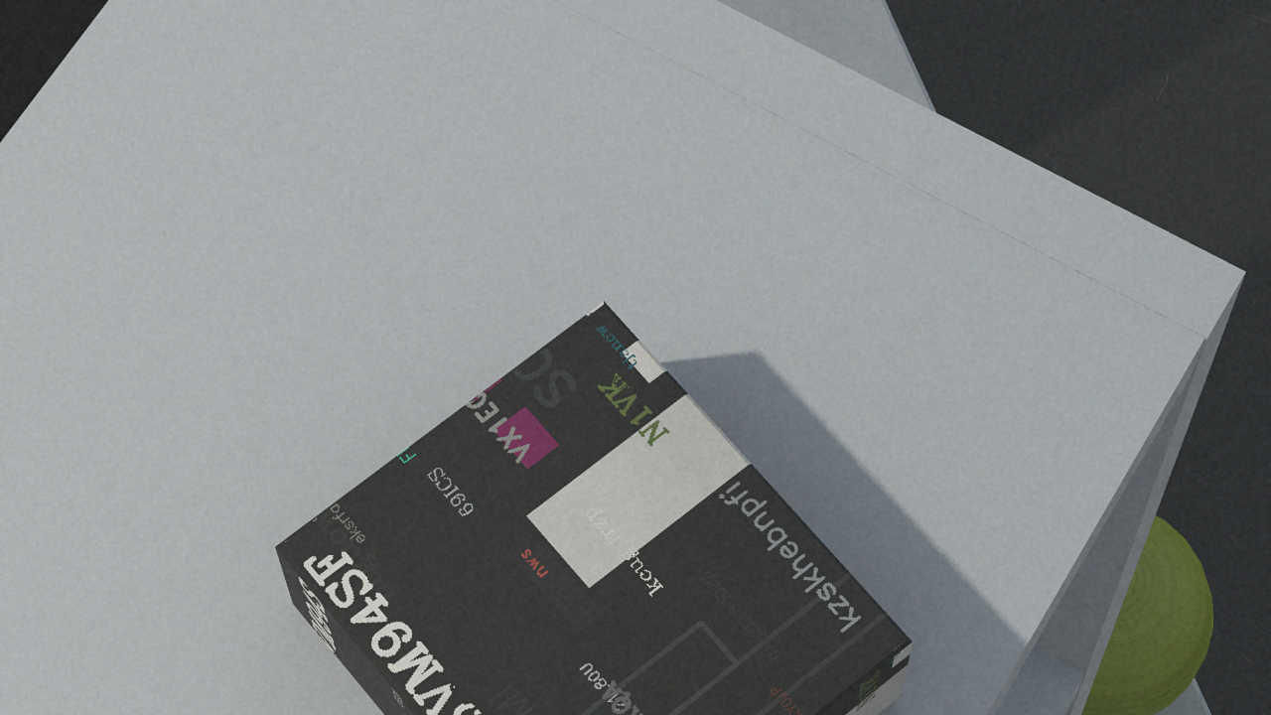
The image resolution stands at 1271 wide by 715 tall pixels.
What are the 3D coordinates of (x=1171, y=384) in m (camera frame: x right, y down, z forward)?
(0.107, 0.005, 0.652)

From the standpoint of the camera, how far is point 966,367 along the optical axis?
25.74 inches

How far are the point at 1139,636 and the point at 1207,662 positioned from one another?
714mm

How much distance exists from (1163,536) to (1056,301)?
0.399 m

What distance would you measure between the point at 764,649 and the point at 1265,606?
1.184 metres

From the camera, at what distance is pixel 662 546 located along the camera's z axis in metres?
0.604

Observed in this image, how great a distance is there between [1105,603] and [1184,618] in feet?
0.789

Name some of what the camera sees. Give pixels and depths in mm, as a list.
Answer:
- box (587, 560): 603 mm

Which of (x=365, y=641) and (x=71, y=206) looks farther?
(x=71, y=206)

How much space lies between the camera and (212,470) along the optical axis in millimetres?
646

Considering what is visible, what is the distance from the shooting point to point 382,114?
2.226 feet

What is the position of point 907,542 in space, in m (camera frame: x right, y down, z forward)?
(0.053, 0.036, 0.639)

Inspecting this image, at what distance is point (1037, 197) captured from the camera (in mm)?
669

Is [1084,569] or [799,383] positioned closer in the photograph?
[799,383]

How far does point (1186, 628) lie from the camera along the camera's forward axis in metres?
1.034

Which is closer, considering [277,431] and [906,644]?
[906,644]

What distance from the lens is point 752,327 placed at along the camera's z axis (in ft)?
2.158

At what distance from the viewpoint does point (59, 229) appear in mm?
668
